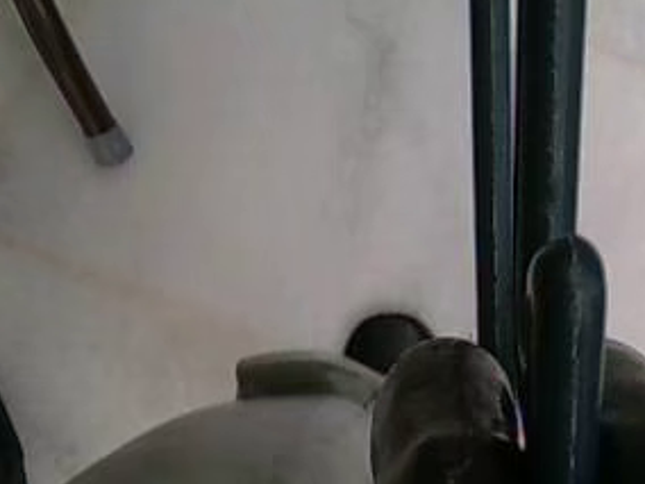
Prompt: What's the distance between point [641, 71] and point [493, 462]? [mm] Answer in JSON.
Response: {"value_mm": 575}

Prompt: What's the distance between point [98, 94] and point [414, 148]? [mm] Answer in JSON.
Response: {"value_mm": 202}

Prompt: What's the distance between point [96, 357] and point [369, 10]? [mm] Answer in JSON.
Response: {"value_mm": 294}

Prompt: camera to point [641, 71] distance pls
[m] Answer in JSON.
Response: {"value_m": 0.594}

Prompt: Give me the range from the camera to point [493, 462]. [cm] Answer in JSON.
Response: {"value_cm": 6.7}

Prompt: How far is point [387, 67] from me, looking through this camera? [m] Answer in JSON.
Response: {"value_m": 0.610}

